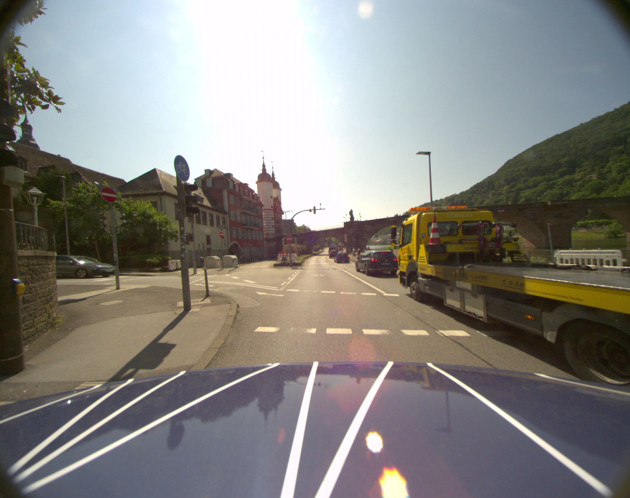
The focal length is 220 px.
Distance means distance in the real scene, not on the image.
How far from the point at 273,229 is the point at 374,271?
6033cm

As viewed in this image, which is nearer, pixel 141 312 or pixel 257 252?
pixel 141 312

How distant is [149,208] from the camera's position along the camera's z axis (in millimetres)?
22980

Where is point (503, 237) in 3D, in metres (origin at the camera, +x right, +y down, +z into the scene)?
(4.75, -0.35, 5.60)

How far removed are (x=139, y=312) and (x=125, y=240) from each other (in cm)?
2186

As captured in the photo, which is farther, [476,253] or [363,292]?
[363,292]

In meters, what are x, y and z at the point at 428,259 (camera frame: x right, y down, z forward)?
(2.68, 0.18, 5.29)

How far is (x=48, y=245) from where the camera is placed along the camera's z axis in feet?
15.3

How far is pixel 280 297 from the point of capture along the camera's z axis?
7899 mm

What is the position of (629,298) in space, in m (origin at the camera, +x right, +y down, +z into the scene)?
(3.46, 0.53, 2.45)

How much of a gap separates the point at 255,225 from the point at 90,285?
163ft

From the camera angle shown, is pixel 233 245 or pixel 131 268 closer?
pixel 131 268

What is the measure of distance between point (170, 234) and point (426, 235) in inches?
1002

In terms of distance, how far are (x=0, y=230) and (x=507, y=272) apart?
28.1ft

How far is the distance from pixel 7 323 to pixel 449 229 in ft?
24.3

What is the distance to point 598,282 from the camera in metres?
3.64

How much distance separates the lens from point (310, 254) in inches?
2460

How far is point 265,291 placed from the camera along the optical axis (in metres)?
9.11

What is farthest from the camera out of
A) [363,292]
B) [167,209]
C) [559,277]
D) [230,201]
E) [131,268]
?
[230,201]

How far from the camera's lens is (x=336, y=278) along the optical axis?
1297cm

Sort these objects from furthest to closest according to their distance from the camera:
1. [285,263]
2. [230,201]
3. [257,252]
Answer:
[257,252] > [230,201] > [285,263]

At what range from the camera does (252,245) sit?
5676cm

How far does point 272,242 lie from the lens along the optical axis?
69.2 m
